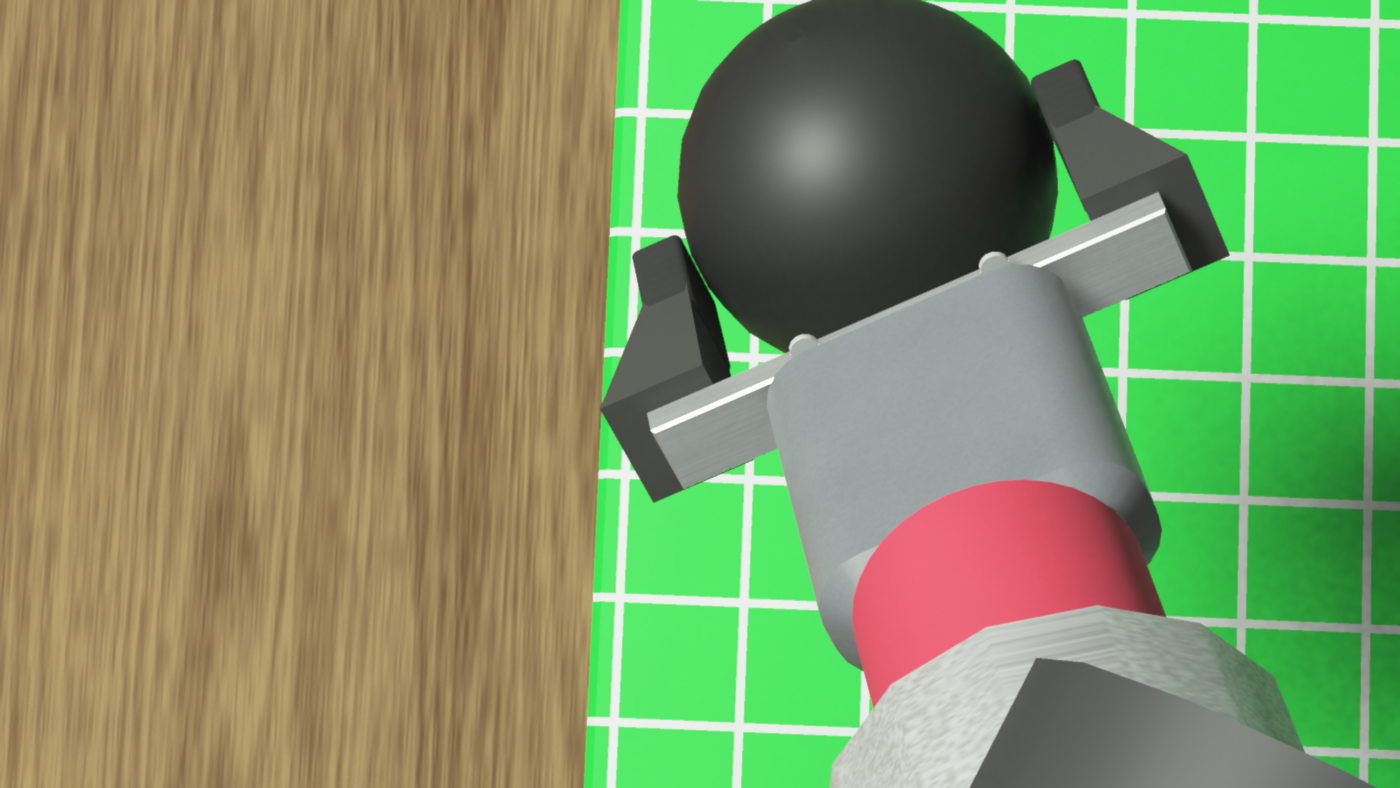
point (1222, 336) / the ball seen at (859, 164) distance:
0.26 m
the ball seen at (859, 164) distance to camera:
0.62 m
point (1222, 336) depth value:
0.86 m
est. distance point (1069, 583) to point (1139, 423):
0.34 m
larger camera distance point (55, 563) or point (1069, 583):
point (55, 563)
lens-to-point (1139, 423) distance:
0.86 m
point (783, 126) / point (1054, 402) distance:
0.09 m
